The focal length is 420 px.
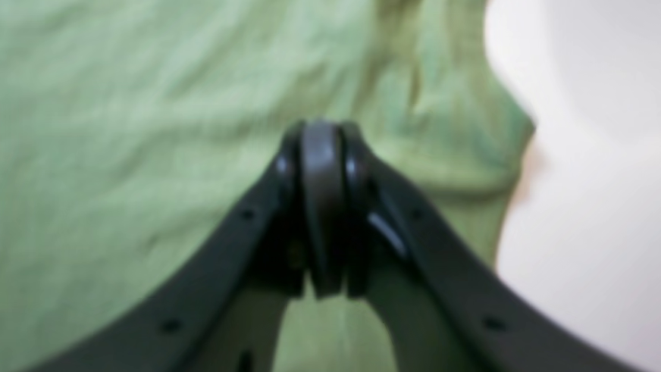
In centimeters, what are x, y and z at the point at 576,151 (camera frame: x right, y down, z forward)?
(12.3, -1.7, 20.5)

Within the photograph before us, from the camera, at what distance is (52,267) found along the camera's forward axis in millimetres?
167

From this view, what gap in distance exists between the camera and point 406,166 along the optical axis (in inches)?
7.59

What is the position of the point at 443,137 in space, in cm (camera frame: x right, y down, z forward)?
(5.4, -2.3, 19.9)

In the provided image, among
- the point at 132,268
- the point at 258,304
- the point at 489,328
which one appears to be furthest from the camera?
the point at 132,268

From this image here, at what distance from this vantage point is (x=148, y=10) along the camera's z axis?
0.645 ft

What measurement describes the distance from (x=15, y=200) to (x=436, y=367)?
18.2cm

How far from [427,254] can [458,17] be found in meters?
0.181

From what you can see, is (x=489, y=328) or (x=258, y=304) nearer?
(x=489, y=328)

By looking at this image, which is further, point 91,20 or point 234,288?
point 91,20

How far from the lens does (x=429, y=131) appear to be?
0.199 metres

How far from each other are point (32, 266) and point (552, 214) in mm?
227

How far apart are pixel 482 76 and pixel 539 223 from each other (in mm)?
78

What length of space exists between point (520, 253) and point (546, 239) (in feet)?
0.050

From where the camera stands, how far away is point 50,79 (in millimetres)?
184

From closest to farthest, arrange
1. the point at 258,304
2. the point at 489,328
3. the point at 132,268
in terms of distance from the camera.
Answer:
1. the point at 489,328
2. the point at 258,304
3. the point at 132,268

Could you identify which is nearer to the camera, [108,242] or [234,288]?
[234,288]

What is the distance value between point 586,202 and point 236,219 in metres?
0.184

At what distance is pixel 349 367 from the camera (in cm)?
16.9

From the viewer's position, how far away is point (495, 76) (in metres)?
0.210

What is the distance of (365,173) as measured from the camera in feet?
0.306

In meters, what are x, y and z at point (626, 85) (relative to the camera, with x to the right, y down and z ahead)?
(0.157, -0.053, 0.217)

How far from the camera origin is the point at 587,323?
0.609ft
